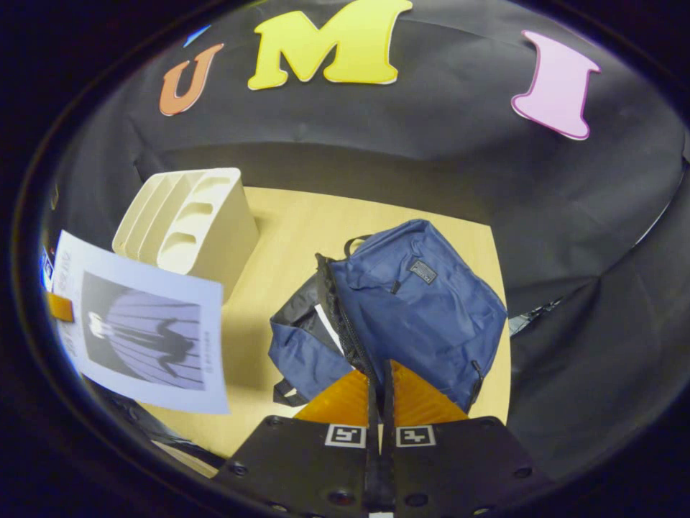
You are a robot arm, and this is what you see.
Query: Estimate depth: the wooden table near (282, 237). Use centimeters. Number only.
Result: 52.4
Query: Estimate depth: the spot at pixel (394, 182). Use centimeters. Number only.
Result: 48.7
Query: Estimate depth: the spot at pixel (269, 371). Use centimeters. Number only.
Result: 34.4
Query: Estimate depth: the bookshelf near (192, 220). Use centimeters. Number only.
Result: 35.7
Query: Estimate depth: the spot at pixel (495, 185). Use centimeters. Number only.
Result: 38.6
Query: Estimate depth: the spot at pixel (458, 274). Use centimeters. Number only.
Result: 34.1
